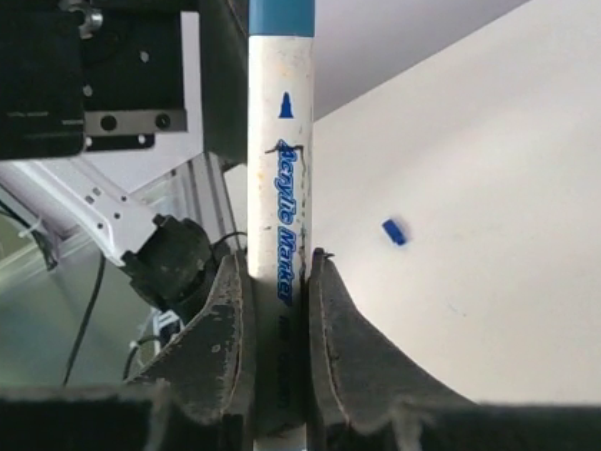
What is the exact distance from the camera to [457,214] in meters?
0.651

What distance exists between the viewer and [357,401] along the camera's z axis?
72 mm

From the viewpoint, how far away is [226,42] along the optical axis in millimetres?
189

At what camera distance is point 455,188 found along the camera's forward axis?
2.210ft

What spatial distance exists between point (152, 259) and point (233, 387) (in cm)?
54.5

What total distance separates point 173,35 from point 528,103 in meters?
0.570

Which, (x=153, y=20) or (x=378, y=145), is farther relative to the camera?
(x=378, y=145)

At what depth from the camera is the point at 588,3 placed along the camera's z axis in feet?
2.503

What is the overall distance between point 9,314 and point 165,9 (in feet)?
2.705

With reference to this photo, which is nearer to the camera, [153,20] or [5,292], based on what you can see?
[153,20]

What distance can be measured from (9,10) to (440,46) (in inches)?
31.60

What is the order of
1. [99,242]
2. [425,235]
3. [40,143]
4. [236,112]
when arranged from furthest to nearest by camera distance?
[425,235]
[99,242]
[40,143]
[236,112]

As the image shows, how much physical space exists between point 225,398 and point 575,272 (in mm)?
540

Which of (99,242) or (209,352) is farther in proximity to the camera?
(99,242)

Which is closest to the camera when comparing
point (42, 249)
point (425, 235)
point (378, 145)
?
point (425, 235)

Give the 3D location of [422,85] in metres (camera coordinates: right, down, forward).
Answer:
(0.161, -0.186, 0.812)

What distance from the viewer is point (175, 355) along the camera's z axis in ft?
0.292

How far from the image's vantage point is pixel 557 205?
601 millimetres

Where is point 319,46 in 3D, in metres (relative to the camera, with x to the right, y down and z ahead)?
(0.027, -0.255, 0.871)

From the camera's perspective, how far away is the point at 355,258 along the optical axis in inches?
26.68

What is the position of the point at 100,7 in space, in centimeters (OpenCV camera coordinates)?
(-6.9, -7.5, 20.8)

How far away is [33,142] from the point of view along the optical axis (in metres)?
0.208
